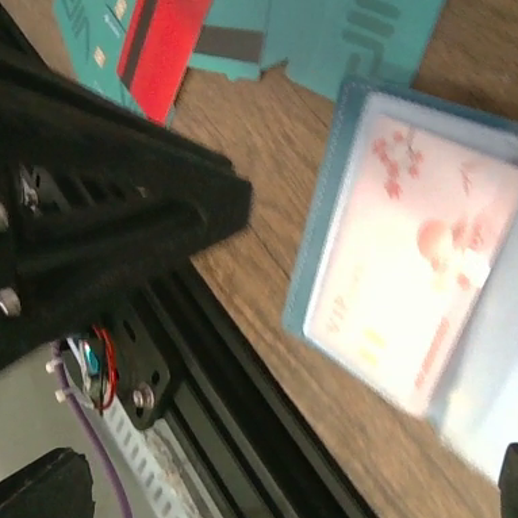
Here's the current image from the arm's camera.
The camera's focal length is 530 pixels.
The lateral offset of the red credit card at (x=168, y=19) from the gripper fingertips is 2.4 inches to the left.
In the wrist view, the vertical jog that puts the tool tip in line with the red credit card at (x=168, y=19) is 3.2 inches up.
Projected onto the approach axis, the distance from the fingertips to the red credit card at (x=168, y=19) comes to 8.3 inches.
